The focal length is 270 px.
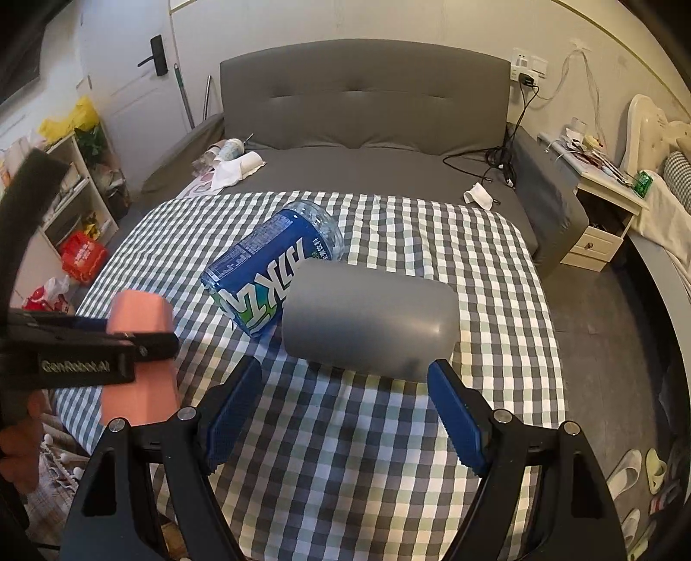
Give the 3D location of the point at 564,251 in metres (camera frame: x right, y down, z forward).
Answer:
(0.602, -0.107, 0.541)

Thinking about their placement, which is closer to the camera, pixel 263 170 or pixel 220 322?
pixel 220 322

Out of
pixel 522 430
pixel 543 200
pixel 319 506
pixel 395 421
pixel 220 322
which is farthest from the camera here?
pixel 543 200

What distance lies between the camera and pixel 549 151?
0.720 m

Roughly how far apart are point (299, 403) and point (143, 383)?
0.358 ft

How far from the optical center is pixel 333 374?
0.190 metres

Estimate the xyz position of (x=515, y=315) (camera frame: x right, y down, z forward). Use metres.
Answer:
(0.160, 0.023, 0.212)

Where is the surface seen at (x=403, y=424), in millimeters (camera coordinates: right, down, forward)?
(40, 93, 164)

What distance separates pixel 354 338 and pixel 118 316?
0.513 ft

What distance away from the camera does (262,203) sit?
0.334 metres

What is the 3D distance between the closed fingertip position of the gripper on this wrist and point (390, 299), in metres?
0.044

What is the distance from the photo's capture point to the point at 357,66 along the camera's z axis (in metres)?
0.701

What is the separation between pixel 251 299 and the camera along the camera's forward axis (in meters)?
0.172

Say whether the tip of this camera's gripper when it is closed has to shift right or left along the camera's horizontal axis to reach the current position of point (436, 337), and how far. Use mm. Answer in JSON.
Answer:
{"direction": "right", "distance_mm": 49}

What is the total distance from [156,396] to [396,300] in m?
0.157

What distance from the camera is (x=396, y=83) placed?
2.366 feet

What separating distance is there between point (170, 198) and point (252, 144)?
0.425 metres

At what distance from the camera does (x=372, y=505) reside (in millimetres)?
130

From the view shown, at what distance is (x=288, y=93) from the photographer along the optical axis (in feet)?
2.652

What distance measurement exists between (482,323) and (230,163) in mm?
915

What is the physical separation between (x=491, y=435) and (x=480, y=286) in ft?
0.650

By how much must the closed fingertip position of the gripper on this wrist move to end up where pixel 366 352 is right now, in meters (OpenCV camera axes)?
(0.011, -0.001, 0.022)

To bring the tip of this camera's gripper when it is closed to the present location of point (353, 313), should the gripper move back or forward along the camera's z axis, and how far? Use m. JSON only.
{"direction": "forward", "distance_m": 0.019}

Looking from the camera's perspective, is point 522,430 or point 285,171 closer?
point 522,430

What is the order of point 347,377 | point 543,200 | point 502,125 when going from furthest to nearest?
point 502,125 > point 543,200 > point 347,377

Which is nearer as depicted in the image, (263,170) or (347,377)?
(347,377)

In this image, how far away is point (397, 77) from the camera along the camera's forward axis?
0.706 metres
